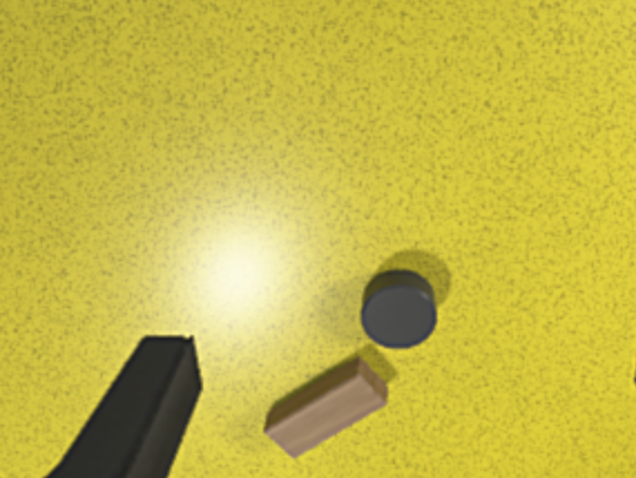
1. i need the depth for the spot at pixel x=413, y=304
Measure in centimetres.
38.9
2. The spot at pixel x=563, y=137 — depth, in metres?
0.356
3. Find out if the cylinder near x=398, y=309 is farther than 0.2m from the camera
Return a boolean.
true
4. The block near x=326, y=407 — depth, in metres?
0.430
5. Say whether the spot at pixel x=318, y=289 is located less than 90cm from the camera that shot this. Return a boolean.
true
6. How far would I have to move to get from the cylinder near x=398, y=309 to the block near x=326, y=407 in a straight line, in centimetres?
8.3
